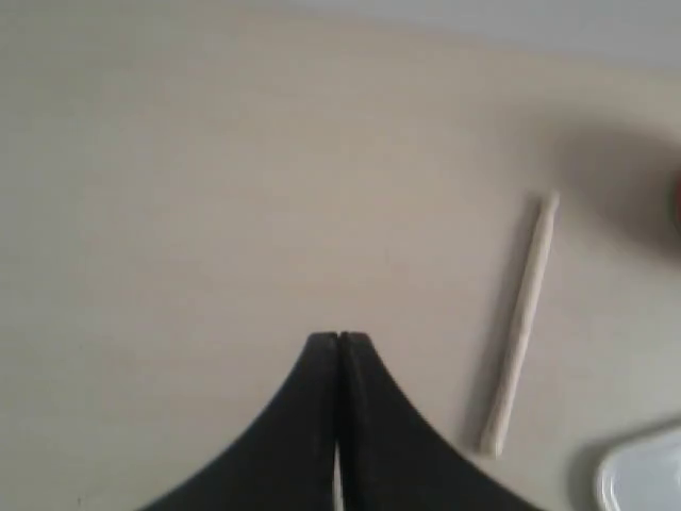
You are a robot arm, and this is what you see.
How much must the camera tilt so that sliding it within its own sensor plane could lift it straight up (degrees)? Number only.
69
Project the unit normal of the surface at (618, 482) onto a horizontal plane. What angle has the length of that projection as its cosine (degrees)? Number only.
84
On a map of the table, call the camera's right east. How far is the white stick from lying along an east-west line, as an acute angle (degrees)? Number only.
69
